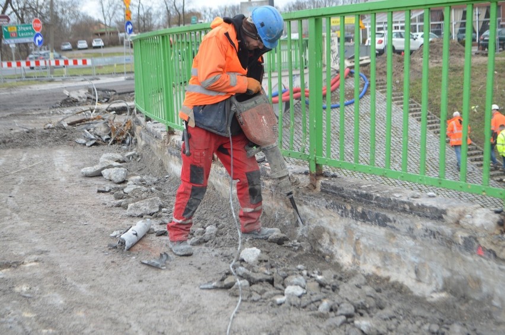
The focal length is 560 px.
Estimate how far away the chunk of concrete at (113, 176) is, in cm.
712.5
